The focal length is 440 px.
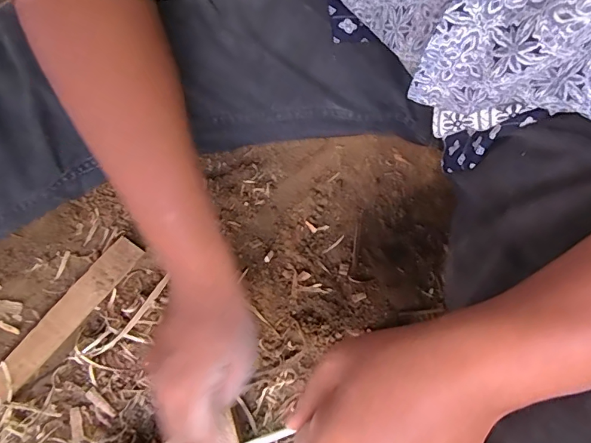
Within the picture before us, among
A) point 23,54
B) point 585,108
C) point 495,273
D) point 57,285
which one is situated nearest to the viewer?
point 585,108

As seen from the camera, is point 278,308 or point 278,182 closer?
point 278,308

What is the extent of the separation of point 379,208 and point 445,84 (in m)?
0.204

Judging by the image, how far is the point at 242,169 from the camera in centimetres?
50.4

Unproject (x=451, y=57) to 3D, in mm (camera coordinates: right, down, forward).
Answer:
(86, -91, 243)

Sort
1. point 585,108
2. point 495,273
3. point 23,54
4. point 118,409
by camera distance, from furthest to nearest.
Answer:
point 118,409 → point 23,54 → point 495,273 → point 585,108

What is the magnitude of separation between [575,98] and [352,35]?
0.175 m

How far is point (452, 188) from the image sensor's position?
45.6 cm

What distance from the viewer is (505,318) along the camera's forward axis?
21.7 cm

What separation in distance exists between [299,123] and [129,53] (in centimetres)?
18.3

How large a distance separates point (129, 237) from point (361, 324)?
256 millimetres

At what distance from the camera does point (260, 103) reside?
382mm

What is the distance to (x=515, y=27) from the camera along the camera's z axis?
0.204 metres

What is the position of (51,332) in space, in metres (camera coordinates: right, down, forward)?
(-0.240, 0.109, 0.422)

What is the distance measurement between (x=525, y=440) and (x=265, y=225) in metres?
0.304

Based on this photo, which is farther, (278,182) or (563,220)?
(278,182)

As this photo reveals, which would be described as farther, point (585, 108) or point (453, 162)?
point (453, 162)

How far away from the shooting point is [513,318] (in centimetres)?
21.6

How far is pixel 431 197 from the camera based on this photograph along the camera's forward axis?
1.504 ft

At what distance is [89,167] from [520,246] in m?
0.356

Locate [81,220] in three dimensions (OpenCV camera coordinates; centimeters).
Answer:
(-23.8, -0.1, 47.7)

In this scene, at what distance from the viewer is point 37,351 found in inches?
16.45

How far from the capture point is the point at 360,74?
14.91 inches
